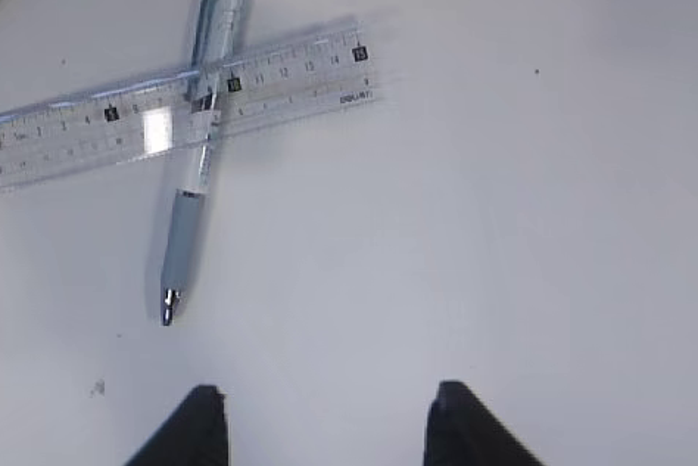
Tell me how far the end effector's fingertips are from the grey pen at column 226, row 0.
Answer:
20.4 centimeters away.
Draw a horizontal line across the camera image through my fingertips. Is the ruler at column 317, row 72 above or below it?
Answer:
The ruler at column 317, row 72 appears above the fingertips in the camera image.
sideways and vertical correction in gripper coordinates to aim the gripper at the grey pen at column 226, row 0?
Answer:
Move 3.4 centimeters left and 4.6 centimeters up.
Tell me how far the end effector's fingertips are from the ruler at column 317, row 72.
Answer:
18.7 centimeters away.
